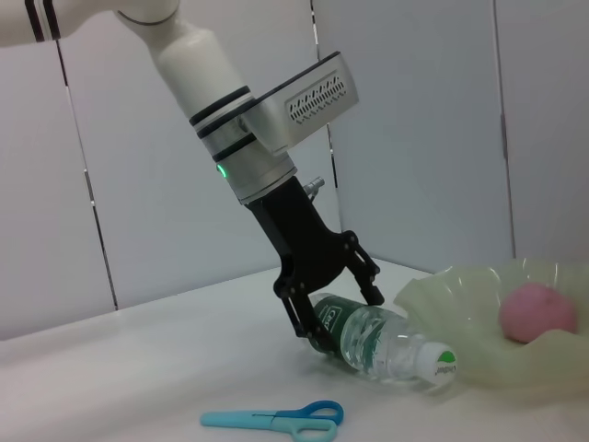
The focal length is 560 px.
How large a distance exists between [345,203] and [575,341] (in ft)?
1.94

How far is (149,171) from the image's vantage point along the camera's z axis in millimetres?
855

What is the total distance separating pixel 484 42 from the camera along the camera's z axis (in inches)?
24.15

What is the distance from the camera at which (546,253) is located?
1.987ft

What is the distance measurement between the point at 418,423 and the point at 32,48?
688 mm

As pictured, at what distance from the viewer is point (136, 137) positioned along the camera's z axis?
2.757ft

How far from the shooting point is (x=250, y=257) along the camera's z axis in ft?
3.10

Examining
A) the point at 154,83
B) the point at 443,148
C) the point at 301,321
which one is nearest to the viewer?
the point at 301,321

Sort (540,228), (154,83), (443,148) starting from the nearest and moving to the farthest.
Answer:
1. (540,228)
2. (443,148)
3. (154,83)

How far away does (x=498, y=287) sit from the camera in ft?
1.94

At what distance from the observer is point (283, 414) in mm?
458

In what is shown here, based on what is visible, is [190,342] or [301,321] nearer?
[301,321]

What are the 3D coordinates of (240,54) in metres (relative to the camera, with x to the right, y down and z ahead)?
(-0.096, -0.267, 0.892)

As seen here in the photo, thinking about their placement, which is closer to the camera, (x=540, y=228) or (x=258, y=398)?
(x=258, y=398)

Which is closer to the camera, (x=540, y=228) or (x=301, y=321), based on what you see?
(x=301, y=321)

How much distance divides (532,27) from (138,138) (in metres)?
0.56

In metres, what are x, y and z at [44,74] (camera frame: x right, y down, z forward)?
(-0.353, -0.204, 0.777)

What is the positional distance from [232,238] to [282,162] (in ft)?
1.56

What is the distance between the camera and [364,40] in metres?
0.82

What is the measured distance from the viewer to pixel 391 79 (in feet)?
2.56

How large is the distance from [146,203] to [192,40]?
0.45 metres

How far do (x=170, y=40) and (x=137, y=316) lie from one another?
1.537 feet

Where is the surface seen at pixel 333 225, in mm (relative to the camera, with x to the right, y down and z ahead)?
(60, 6, 1006)
